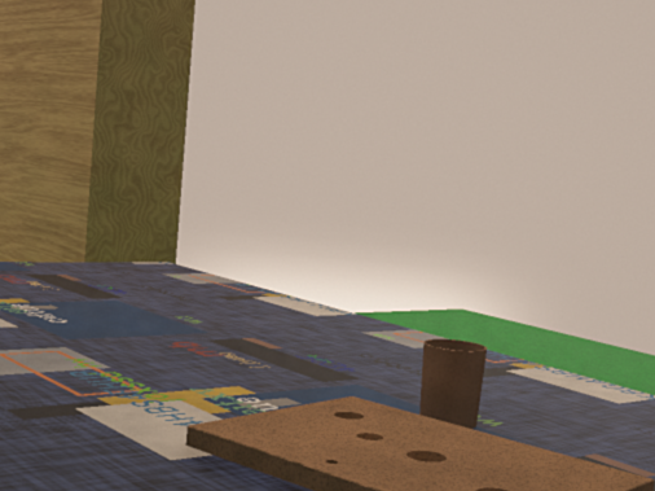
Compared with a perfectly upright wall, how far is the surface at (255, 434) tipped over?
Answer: 90 deg
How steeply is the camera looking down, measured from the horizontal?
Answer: 5 deg
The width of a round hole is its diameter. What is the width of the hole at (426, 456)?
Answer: 0.019 meters
